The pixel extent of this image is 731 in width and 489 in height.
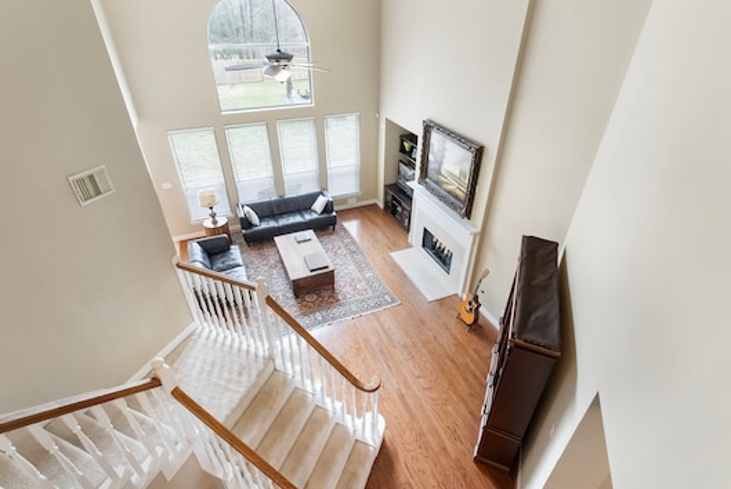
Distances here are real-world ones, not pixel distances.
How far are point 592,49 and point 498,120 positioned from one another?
140 cm

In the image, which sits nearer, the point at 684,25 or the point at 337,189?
the point at 684,25

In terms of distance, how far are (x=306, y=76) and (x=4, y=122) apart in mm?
5883

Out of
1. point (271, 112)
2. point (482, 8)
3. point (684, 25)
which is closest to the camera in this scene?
point (684, 25)

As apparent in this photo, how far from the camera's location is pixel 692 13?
6.30ft

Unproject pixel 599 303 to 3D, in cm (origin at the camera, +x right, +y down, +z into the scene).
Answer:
(155, 38, 241)

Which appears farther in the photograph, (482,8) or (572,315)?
(482,8)

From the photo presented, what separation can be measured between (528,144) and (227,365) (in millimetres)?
4263

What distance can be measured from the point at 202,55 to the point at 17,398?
5.92 metres

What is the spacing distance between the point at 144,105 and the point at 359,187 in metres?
4.73

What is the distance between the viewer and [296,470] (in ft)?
11.1

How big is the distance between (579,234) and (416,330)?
115 inches

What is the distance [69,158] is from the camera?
2.84 metres

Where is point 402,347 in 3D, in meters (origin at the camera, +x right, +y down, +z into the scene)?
(0.55, 1.49, 5.34)

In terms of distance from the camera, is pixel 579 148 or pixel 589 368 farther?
pixel 579 148

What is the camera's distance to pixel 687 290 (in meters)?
1.46

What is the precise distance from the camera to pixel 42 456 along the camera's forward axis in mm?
2662

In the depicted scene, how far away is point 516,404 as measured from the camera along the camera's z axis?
10.8 ft

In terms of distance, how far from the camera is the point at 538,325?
9.66 ft

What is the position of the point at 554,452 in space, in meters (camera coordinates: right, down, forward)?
(1.42, 1.56, 2.77)

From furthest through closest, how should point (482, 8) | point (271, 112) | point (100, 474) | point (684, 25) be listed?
point (271, 112)
point (482, 8)
point (100, 474)
point (684, 25)

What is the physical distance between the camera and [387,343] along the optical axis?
17.7 feet

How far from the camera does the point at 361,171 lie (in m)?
8.83
